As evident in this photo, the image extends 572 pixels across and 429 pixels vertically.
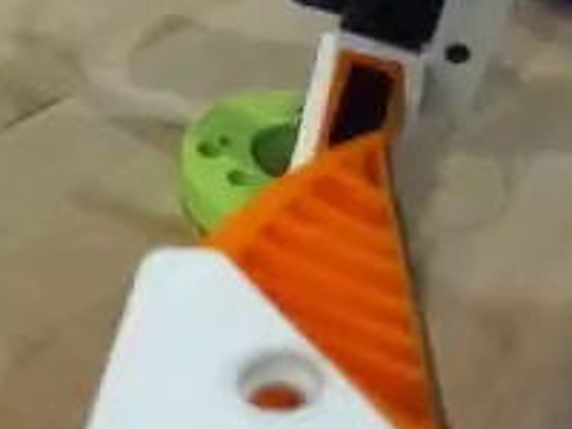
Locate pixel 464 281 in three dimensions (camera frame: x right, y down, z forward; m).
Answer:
(0.069, 0.026, 0.397)

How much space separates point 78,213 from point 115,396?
0.295 metres

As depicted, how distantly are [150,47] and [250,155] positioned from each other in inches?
4.10

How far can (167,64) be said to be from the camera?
1.552ft

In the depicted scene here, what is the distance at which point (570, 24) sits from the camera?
22.29 inches

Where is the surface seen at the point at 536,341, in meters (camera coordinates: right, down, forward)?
(0.092, 0.047, 0.379)

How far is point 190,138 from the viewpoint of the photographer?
0.400 m

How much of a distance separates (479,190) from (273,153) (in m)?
0.090

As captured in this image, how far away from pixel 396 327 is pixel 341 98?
18.9 centimetres

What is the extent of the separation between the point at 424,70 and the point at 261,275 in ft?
0.664

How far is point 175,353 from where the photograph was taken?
0.363 ft

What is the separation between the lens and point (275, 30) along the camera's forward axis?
20.03 inches

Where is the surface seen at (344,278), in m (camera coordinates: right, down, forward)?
(0.007, 0.008, 0.129)

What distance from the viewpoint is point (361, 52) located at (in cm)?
31.5

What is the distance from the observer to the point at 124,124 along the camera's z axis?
437 millimetres

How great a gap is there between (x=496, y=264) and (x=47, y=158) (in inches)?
7.04

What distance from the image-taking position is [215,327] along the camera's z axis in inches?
4.49

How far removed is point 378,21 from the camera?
31.7cm
